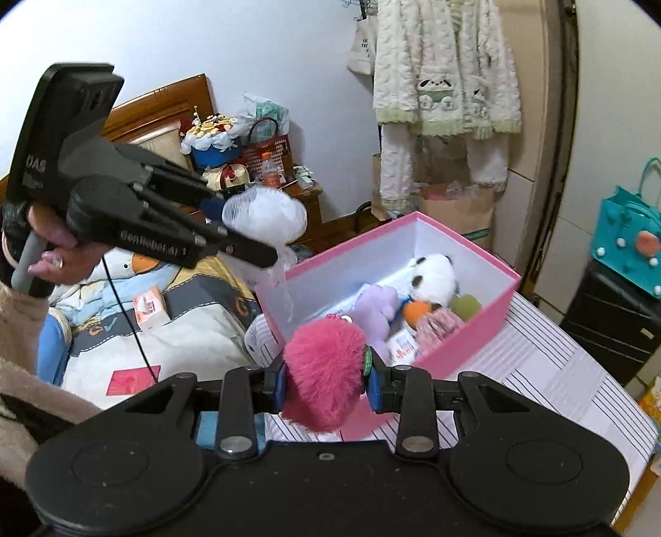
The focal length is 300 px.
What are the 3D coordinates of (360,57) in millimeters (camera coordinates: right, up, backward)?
(154, 1051, -1115)

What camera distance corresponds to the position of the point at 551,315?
1.055 metres

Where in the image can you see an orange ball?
[415, 310]

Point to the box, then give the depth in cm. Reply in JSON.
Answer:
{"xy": [467, 343], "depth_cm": 33.6}

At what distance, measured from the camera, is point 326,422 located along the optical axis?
0.111 metres

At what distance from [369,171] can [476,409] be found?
1.697 meters

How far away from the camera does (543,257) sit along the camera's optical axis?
0.998 m

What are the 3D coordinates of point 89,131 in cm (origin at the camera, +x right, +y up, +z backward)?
(-15.8, 10.4, -14.0)

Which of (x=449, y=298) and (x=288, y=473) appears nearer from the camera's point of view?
(x=288, y=473)

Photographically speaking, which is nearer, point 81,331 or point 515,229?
point 81,331

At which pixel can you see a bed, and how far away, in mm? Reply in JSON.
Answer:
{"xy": [174, 322], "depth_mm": 840}

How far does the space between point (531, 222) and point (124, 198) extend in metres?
1.431

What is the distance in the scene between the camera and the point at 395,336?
391 millimetres

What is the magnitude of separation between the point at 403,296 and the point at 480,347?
14.2 centimetres

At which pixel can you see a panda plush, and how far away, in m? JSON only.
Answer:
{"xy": [432, 279], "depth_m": 0.422}

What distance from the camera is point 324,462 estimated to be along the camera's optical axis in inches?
2.07

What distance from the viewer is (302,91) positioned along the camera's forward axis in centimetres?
122.6

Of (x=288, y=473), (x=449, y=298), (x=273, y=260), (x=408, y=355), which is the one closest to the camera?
(x=288, y=473)

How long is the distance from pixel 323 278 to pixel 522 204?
112.3 centimetres

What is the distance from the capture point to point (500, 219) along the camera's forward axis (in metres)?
1.247

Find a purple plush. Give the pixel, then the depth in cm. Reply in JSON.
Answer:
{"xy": [376, 308], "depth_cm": 39.7}

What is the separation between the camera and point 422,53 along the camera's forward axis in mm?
701

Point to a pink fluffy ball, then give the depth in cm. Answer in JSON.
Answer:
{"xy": [324, 372], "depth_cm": 11.2}
